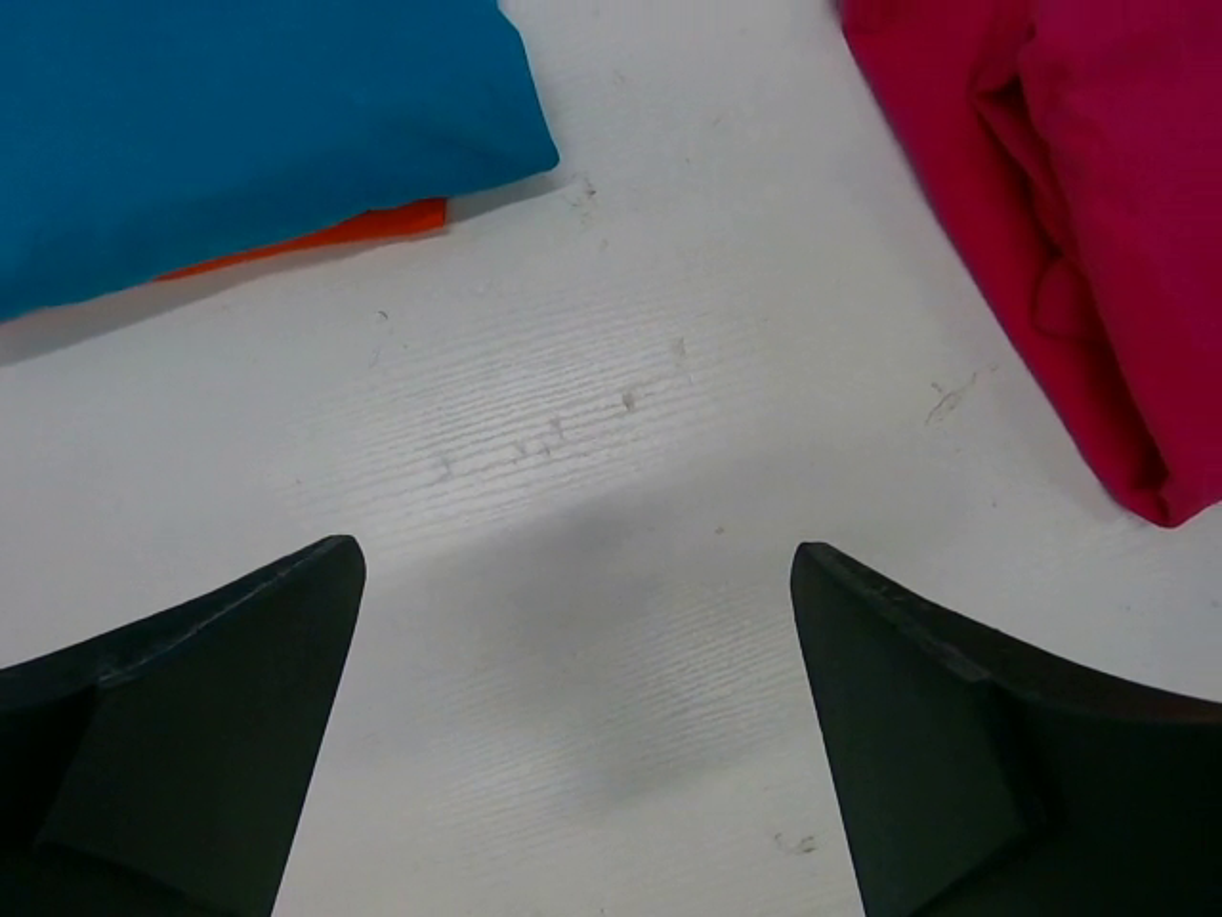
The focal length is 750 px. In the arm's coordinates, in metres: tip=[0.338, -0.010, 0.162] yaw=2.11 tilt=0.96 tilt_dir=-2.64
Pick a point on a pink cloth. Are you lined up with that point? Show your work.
Pink cloth: at (1058, 123)
Spot straight below the gripper: (571, 543)
Offset right in the picture ≈ 0.162 m
Offset up in the picture ≈ 0.142 m
Picture right, in the arm's axes = (cos(yaw), sin(yaw)) = (cos(2.11), sin(2.11)) = (-0.513, 0.858)
Picture up, in the arm's axes = (-sin(yaw), cos(yaw)) = (-0.858, -0.513)
Move = offset right × picture right + offset up × picture up = 0.162 × (-0.513, 0.858) + 0.142 × (-0.858, -0.513) = (-0.205, 0.066) m
New position = tip + move = (0.338, -0.010) + (-0.205, 0.066) = (0.133, 0.056) m
Distance to move = √((-0.205)² + 0.066²) = 0.215 m
Lined up (within 0.02 m)? 0.215 ≥ 0.02, so no
